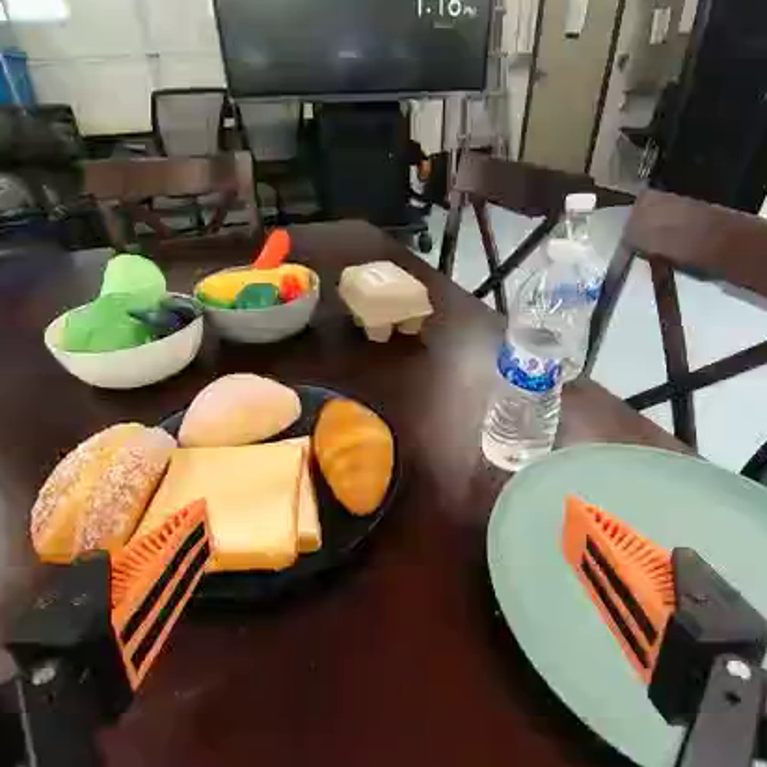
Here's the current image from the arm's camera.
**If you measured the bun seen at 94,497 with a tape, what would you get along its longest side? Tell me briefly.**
I'd guess 110 mm.

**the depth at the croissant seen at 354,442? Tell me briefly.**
Close to 363 mm.

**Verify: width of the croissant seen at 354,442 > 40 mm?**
Yes.

